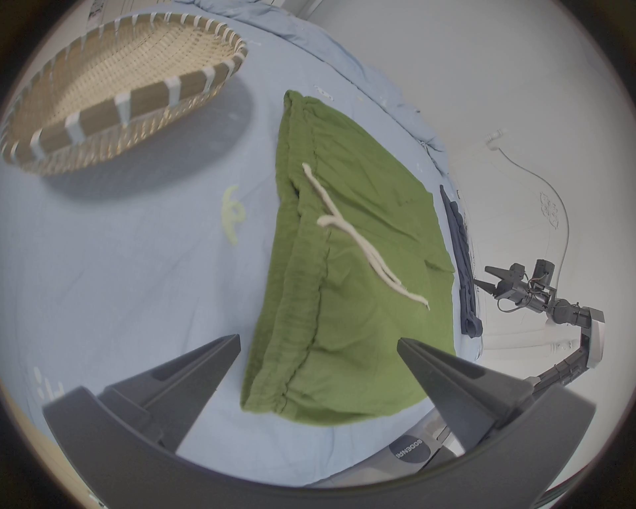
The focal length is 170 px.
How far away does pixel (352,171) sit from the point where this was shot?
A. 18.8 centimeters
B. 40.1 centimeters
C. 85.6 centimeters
A.
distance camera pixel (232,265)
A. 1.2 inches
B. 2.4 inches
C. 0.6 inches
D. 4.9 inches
D.
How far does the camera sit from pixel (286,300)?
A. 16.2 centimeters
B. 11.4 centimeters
B.
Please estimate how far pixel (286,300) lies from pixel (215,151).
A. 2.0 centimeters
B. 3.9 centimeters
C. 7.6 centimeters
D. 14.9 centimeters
D.
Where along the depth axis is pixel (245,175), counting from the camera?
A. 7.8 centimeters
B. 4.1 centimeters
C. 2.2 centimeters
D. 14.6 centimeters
D.
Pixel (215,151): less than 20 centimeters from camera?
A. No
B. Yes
B.
